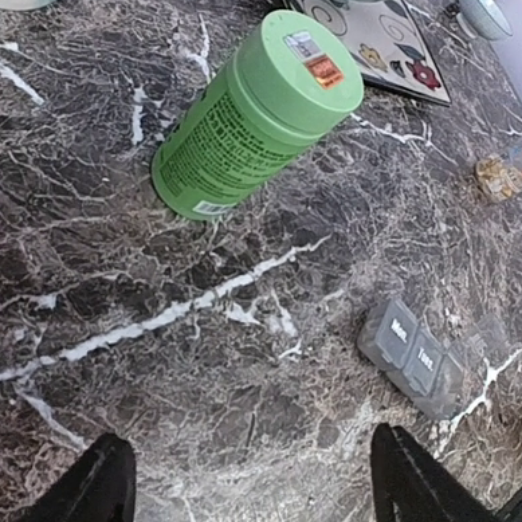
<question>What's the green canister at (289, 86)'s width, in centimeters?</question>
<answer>4.5 cm</answer>
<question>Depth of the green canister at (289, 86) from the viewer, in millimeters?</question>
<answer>153 mm</answer>
